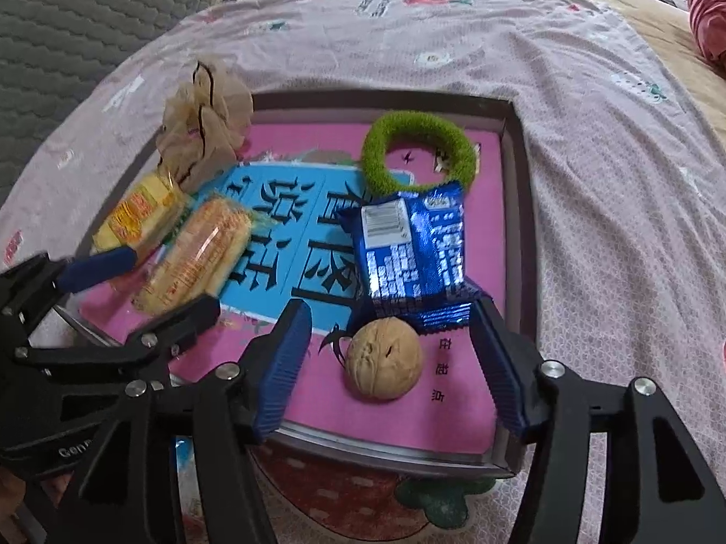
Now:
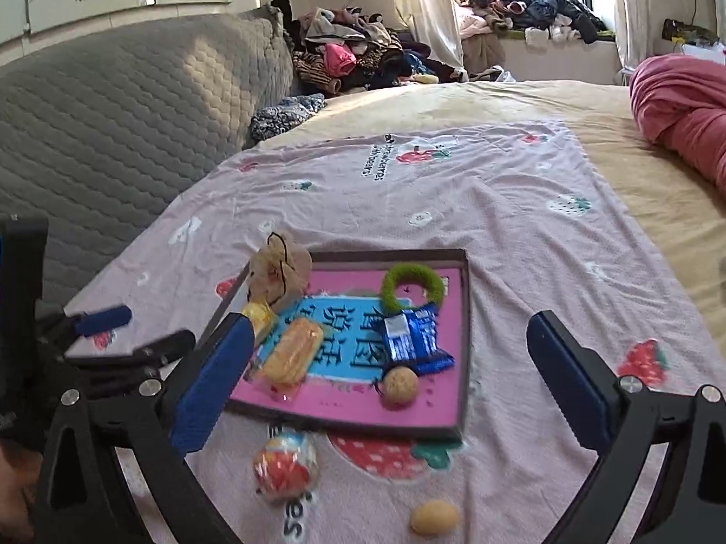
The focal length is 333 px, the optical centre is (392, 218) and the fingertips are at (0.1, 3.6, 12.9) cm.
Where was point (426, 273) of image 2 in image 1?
[444, 128]
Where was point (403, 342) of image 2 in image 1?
[396, 261]
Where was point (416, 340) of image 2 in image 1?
[423, 257]
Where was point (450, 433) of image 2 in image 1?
[479, 473]
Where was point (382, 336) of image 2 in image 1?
[355, 240]
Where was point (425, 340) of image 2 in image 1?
[443, 260]
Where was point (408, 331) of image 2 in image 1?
[408, 235]
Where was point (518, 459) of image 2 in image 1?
[591, 519]
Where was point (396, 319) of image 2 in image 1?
[384, 209]
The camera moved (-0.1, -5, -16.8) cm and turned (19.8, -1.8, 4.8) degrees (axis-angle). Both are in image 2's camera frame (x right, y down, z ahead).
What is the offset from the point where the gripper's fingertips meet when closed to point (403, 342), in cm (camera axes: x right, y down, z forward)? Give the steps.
Same point in image 1: (396, 261)
Lens distortion: too large to triangulate
Depth by eye ≈ 30.4 cm
Right of the camera ≈ 1.0 cm
Down from the camera ≈ 11.9 cm
From the fingertips = (right, down, depth) − fingertips = (1.0, 11.9, 30.4) − (0.1, 3.6, 12.9) = (0.9, 8.3, 17.5) cm
Between the fingers? no
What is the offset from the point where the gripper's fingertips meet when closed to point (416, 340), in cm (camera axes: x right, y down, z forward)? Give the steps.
Same point in image 1: (423, 257)
Lens distortion: too large to triangulate
Depth by eye ≈ 30.5 cm
Right of the camera ≈ 2.2 cm
Down from the camera ≈ 11.7 cm
From the fingertips = (right, down, depth) − fingertips = (2.2, 11.7, 30.5) − (0.1, 3.6, 12.9) = (2.1, 8.1, 17.6) cm
Between the fingers? no
